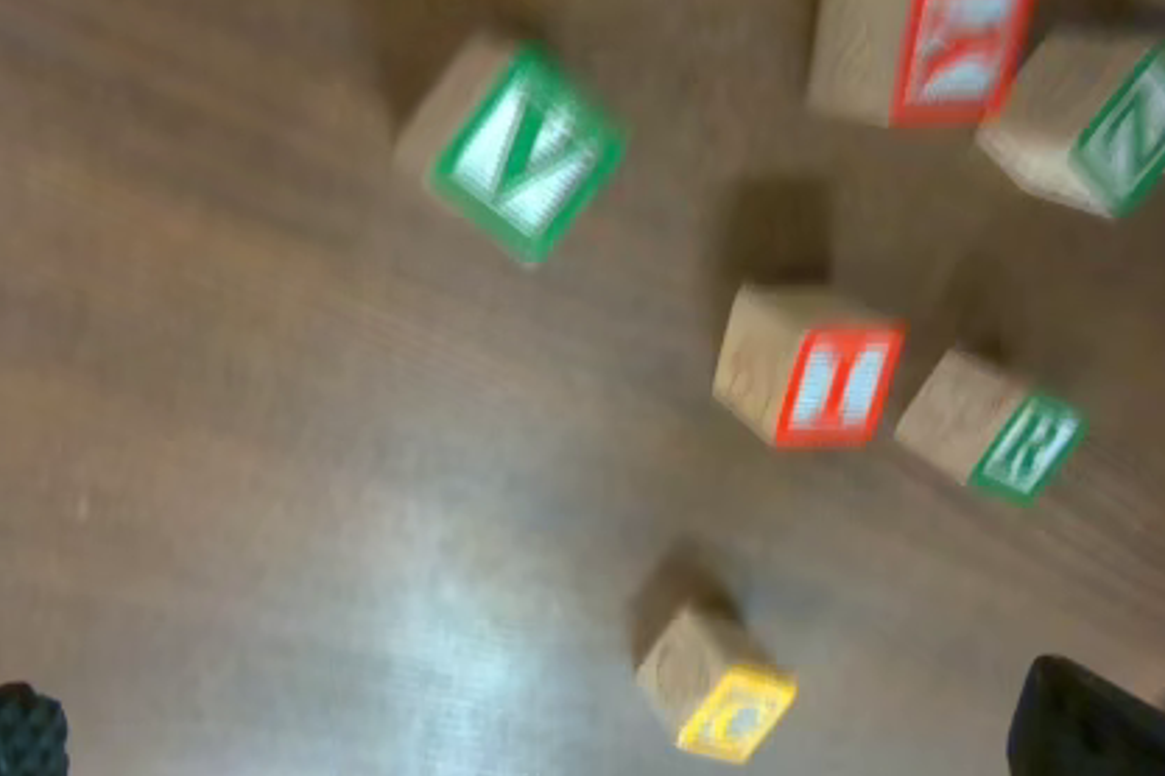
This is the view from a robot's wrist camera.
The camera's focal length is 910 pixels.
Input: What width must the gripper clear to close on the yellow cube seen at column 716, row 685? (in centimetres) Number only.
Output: 4.2
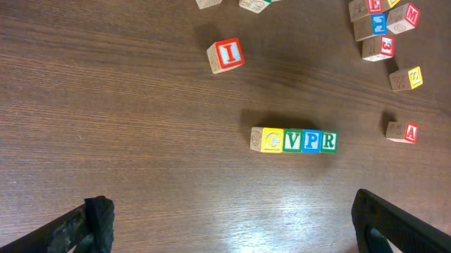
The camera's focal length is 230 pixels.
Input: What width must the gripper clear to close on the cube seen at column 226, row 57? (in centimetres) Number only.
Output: 4.0
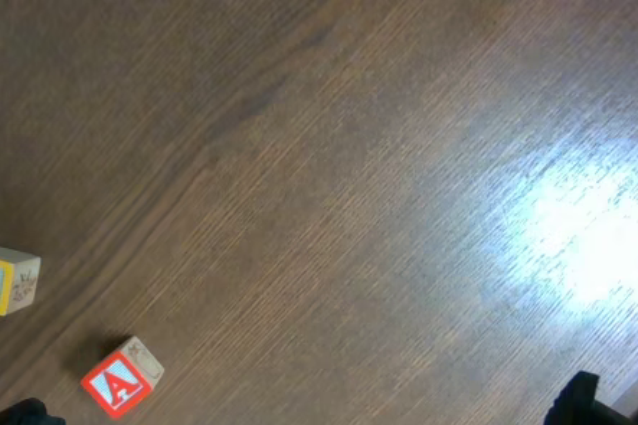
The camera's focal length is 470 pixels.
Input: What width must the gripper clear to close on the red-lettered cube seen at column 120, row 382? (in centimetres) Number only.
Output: 3.9
